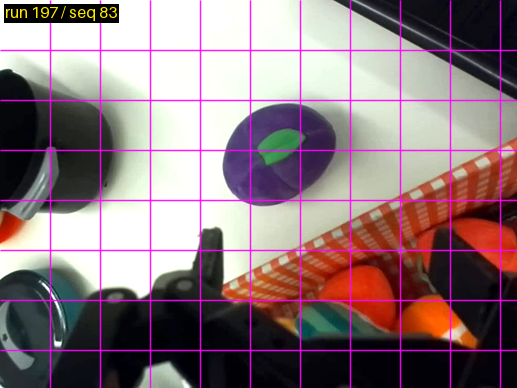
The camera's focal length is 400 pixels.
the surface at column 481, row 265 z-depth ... 12.9 cm
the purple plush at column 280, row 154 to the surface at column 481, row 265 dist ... 14.5 cm
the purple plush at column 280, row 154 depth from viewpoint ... 25.3 cm
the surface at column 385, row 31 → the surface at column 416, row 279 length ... 18.3 cm
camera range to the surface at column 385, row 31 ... 30.0 cm
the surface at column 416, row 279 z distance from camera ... 27.1 cm
